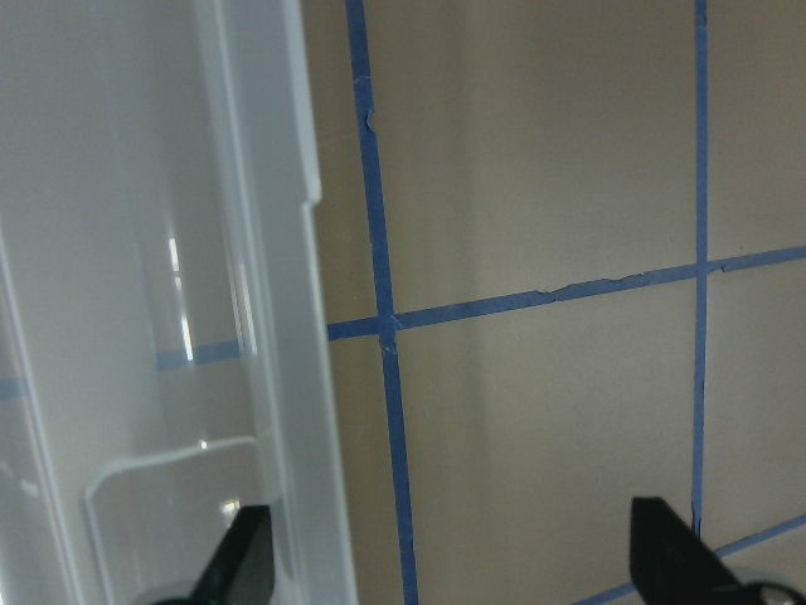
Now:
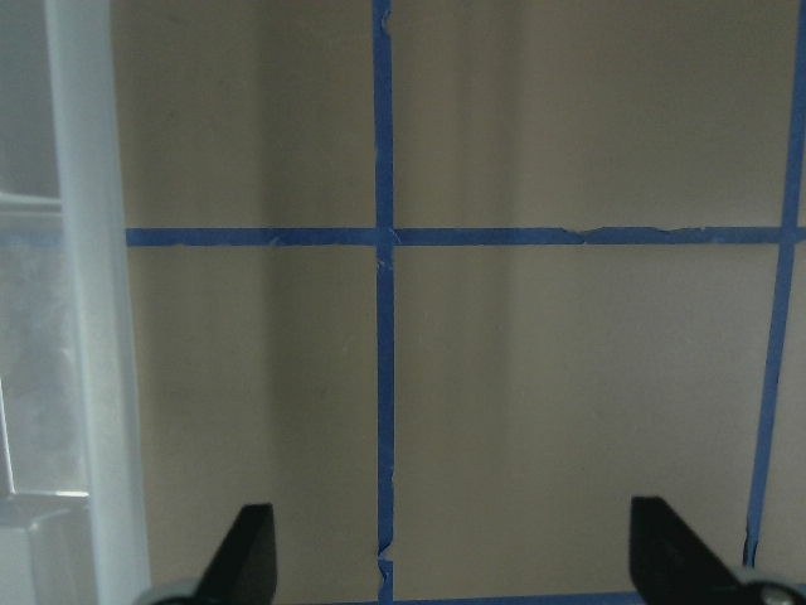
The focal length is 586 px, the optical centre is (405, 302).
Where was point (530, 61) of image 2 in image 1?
[499, 147]
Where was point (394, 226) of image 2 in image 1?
[395, 312]
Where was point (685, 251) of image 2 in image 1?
[631, 295]
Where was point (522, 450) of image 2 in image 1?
[521, 492]
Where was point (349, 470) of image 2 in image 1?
[372, 550]
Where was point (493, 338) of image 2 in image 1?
[488, 398]
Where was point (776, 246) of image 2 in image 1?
[694, 279]
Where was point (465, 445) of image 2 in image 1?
[473, 500]
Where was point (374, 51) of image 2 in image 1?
[361, 149]
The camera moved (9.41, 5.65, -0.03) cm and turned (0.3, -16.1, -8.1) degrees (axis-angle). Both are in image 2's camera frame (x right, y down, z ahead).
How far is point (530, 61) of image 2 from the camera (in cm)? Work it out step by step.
In image 1: (499, 147)
Lens distortion: small
Without the rotation = (499, 147) rotated by (-0.3, 16.1, 8.1) degrees = (704, 164)
Parallax in x = 704 - 530 = 174 px
Pixels from centre = 704 - 405 = 299 px
Depth = (focal length * move right - pixels from centre * move ahead) / parallax = (586 * 9.41 - 299 * (-0.03)) / 174 = (5514.26 - (-8.97)) / 174 = 5523.23 / 174 = 31.7 cm
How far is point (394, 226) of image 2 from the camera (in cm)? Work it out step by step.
In image 1: (395, 312)
Lens distortion: small
Without the rotation = (395, 312) rotated by (-0.3, 16.1, 8.1) degrees = (561, 326)
Parallax in x = 561 - 394 = 167 px
Pixels from centre = 561 - 405 = 156 px
Depth = (focal length * move right - pixels from centre * move ahead) / parallax = (586 * 9.41 - 156 * (-0.03)) / 167 = (5514.26 - (-4.68)) / 167 = 5518.94 / 167 = 33.0 cm
